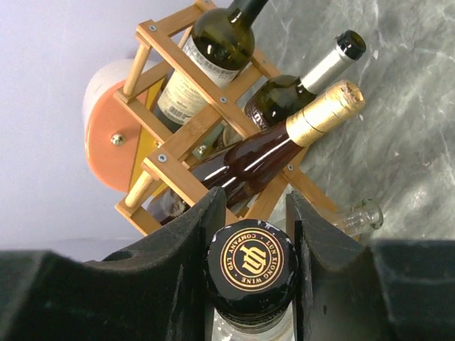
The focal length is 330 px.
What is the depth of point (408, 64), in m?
0.346
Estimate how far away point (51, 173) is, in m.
0.808
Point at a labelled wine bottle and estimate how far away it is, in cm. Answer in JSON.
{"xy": [284, 95], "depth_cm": 35.3}
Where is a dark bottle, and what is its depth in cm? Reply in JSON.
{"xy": [249, 270], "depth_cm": 9.6}
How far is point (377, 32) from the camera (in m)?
0.382
